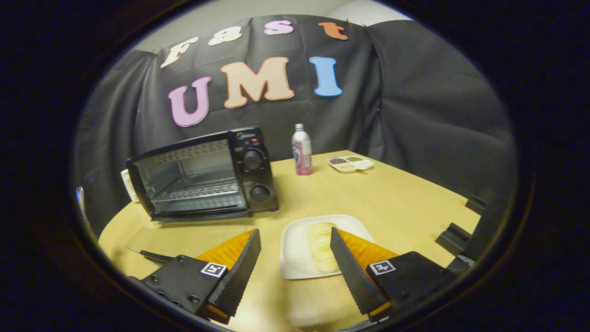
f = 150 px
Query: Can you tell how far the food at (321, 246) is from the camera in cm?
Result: 19.4 centimetres
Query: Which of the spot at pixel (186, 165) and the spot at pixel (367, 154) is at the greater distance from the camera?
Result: The spot at pixel (367, 154)
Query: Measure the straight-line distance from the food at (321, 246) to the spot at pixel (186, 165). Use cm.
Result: 48.5 centimetres
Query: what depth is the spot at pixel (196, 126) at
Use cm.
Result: 63.5 centimetres
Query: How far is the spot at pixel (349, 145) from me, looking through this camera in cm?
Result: 83.1 centimetres
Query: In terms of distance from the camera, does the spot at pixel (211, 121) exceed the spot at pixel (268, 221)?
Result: Yes
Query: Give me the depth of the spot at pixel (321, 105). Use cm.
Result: 71.5 centimetres
